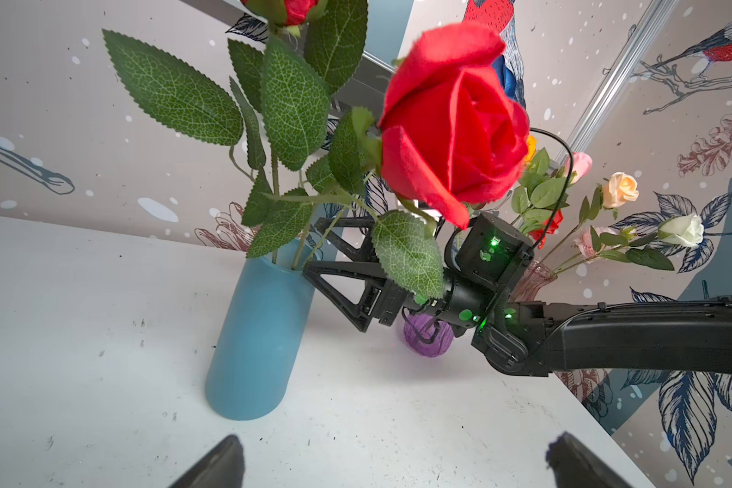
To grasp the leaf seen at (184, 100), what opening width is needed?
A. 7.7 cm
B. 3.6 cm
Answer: B
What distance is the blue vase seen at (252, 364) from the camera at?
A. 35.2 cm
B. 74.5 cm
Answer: A
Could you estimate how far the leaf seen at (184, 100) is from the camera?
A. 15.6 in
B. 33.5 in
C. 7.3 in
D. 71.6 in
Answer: C
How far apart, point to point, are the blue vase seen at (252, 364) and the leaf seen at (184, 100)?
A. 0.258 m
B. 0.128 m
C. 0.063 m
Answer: A
